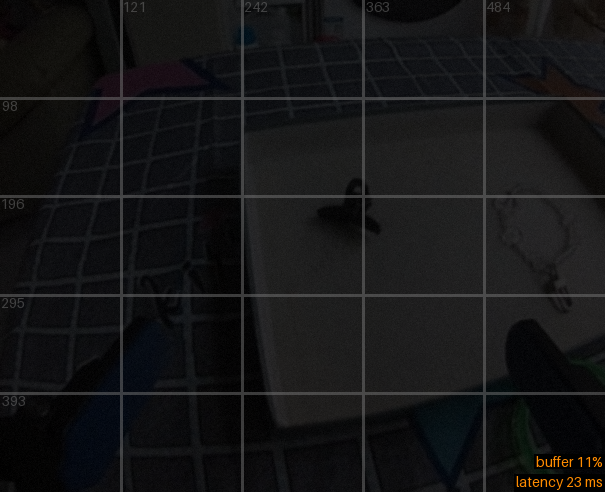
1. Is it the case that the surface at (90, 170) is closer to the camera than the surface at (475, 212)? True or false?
False
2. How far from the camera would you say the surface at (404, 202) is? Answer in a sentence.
That's 10.9 inches.
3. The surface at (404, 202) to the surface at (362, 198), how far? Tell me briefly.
~1.4 inches
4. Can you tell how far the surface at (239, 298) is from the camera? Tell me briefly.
About 9.7 inches.
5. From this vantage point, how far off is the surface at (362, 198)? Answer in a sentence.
The depth is 10.3 inches.
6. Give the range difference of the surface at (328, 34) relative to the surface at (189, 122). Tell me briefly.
34.0 inches, approximately.
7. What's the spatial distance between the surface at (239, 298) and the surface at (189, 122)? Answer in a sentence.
I get 7.6 inches.
